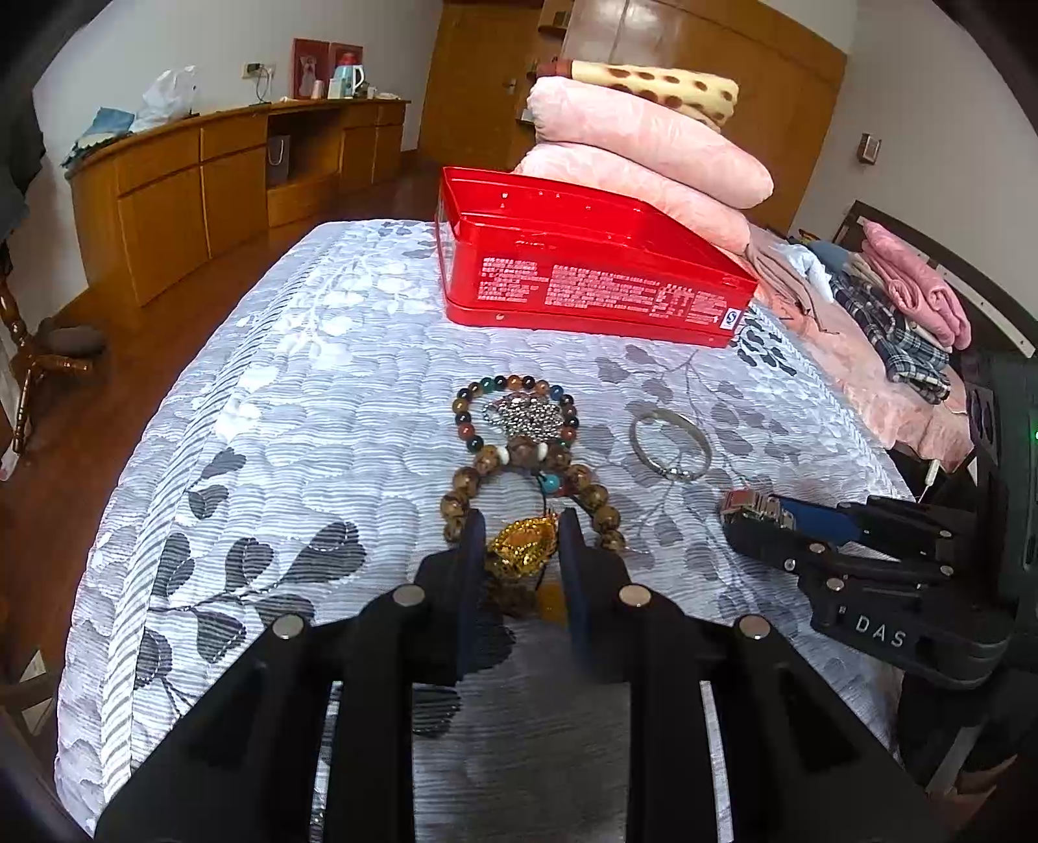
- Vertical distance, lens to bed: 5.2 inches
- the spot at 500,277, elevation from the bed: 1.4 inches
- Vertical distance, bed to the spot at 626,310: 0.9 inches
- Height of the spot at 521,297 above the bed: 0.9 inches
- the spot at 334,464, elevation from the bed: 0.0 inches
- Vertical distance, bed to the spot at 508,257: 1.9 inches
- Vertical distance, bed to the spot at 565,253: 2.2 inches
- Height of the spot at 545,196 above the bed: 1.8 inches
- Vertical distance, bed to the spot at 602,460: 0.0 inches
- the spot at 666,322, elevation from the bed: 0.7 inches
